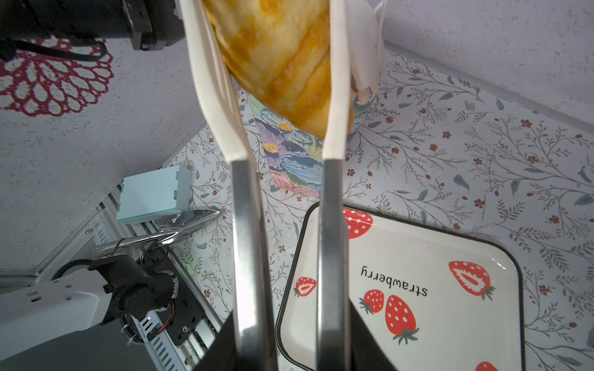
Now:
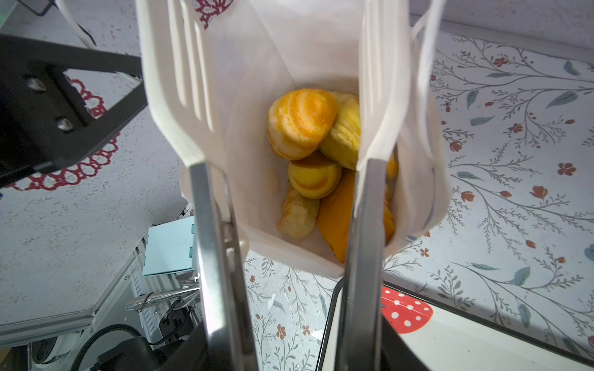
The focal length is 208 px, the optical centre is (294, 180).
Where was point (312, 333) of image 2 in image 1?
[286, 250]
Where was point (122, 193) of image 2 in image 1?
[100, 138]
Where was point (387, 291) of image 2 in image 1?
[344, 211]
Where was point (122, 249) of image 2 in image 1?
[85, 202]
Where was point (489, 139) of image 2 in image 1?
[408, 116]
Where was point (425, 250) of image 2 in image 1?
[369, 185]
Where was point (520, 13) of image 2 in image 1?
[426, 43]
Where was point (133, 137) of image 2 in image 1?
[124, 83]
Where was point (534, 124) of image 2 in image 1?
[432, 109]
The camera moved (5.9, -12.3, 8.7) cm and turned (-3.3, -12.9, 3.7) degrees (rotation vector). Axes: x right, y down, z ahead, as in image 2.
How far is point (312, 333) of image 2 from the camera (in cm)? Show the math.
Match in image 1: (286, 250)
Lens distortion: small, but non-square pixels can throw off triangulation
Depth by eye ≈ 33.2 cm
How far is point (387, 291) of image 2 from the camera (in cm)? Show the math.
Match in image 1: (344, 211)
Lens distortion: small, but non-square pixels can throw off triangulation
Depth by eye ≈ 29.6 cm
